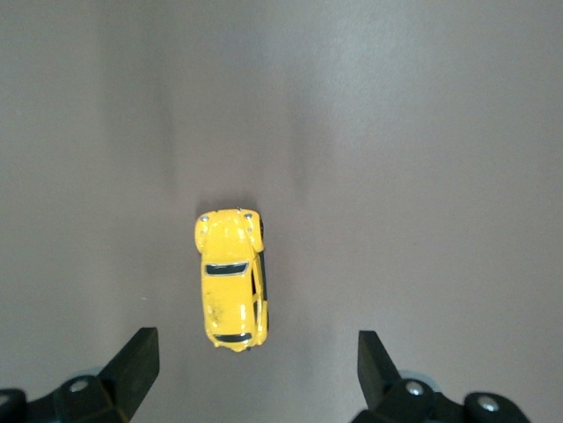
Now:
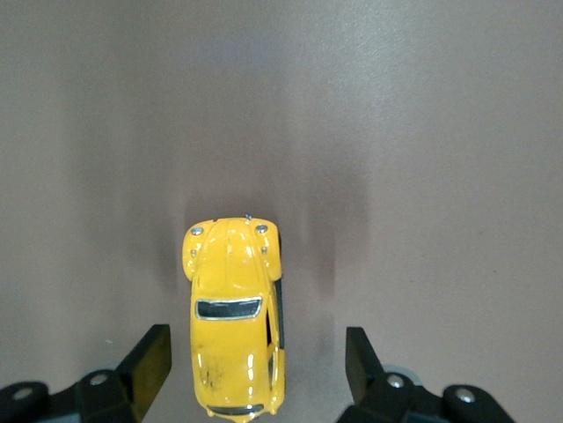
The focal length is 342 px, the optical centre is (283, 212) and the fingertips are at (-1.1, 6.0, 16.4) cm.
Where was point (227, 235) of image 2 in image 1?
[224, 221]
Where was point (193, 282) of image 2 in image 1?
[203, 253]
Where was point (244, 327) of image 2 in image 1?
[236, 280]
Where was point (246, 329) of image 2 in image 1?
[237, 281]
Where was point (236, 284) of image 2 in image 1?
[231, 253]
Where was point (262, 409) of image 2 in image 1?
[251, 338]
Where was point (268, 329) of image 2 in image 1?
[253, 282]
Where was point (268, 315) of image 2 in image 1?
[253, 274]
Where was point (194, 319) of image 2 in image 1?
[204, 276]
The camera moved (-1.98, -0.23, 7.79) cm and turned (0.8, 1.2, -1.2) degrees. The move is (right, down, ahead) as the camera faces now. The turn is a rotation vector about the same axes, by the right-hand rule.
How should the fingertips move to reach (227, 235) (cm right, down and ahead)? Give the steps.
Same point in image 1: (224, 221)
Lens distortion: small, but the point shifts too little to triangulate reliably
Estimated depth ≈ 15.7 cm
Right of the camera = (x - centre x) · depth / focal length = (227 - 283) · 15.7 / 342 = -2.6 cm
Down from the camera = (y - centre y) · depth / focal length = (235 - 212) · 15.7 / 342 = 1.1 cm
Offset = (right, down, depth) - fingertips = (-2.6, 1.1, 15.7) - (-1.1, 6.0, 16.4) = (-1.5, -4.9, -0.7) cm
Would the fingertips close on that exact spot? no
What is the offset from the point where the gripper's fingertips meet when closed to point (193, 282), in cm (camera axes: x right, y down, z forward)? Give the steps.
Same point in image 1: (203, 253)
Lens distortion: small
With the camera's turn undone = (203, 253) rotated by (-0.8, -1.2, 1.2) degrees = (194, 256)
Shift in y = 256 - 282 = -26 px
Pixels from centre = 256 - 212 = 44 px
Depth = (focal length · move down - pixels from centre · move ahead) / shift = (342 · (-0.23) - 44 · 7.79) / (-26) = (-78.66 - 342.76) / (-26) = -421.42 / (-26) = 16.2 cm
Right of the camera = (x - centre x) · depth / focal length = (193 - 283) · 16.2 / 342 = -4.3 cm
Down from the camera = (y - centre y) · depth / focal length = (282 - 212) · 16.2 / 342 = 3.3 cm
Offset = (right, down, depth) - fingertips = (-4.3, 3.3, 16.2) - (-1.1, 6.0, 16.4) = (-3.2, -2.7, -0.2) cm
Would the fingertips close on that exact spot? no
